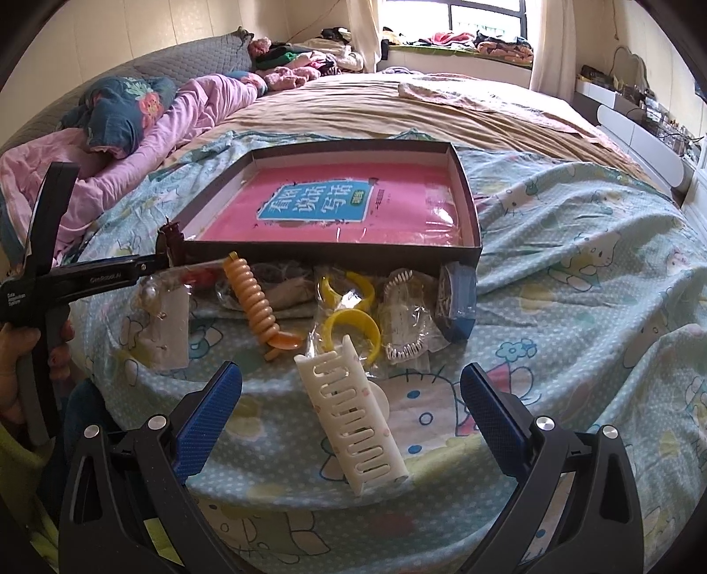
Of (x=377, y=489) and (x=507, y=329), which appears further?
(x=507, y=329)

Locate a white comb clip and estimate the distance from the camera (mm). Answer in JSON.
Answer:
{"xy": [354, 424], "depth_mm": 109}

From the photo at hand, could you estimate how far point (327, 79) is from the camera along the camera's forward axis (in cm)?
127.4

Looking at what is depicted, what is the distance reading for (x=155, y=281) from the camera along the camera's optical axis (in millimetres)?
195

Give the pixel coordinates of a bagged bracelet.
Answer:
[404, 318]

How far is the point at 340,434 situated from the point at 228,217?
0.289m

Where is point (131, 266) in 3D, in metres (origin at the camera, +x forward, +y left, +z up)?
(0.152, 0.163, 0.018)

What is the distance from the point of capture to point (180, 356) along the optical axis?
0.167m

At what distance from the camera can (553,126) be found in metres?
0.497

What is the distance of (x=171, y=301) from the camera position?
185 millimetres

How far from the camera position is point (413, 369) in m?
0.158

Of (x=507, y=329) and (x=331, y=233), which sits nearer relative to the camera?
(x=507, y=329)

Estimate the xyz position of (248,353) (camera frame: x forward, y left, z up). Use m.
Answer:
(0.178, 0.072, -0.044)

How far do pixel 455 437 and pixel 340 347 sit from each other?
0.082m

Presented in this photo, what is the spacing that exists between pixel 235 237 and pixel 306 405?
201 mm

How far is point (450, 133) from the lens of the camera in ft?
1.455

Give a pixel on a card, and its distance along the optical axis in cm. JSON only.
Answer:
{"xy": [170, 329], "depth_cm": 17.7}

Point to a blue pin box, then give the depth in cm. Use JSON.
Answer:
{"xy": [458, 300], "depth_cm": 15.5}

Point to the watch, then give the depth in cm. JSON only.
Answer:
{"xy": [173, 241], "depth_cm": 19.4}

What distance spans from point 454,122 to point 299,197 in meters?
0.436

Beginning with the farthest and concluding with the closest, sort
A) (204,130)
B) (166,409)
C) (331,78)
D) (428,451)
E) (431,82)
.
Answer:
1. (331,78)
2. (431,82)
3. (204,130)
4. (166,409)
5. (428,451)

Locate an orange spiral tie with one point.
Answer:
(256, 305)

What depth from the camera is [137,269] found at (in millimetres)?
158
